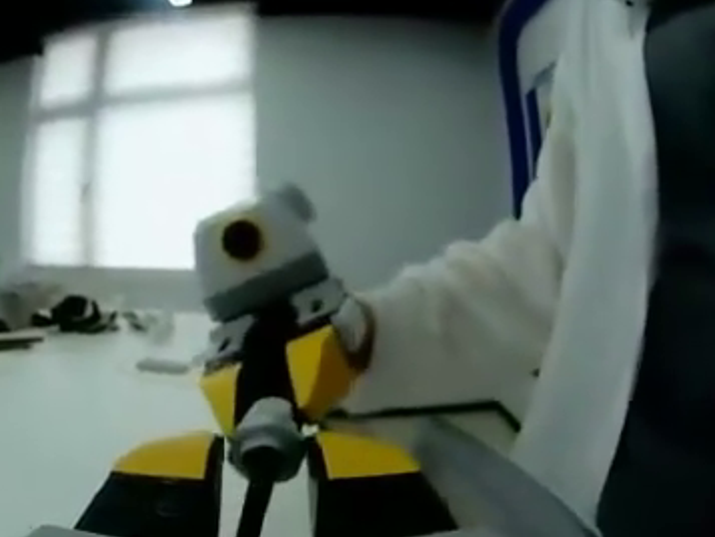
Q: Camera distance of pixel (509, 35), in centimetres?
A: 226.8 centimetres
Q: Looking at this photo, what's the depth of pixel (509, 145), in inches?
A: 98.2 inches
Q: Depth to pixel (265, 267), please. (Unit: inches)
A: 9.4 inches
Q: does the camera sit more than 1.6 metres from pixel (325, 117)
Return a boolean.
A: true
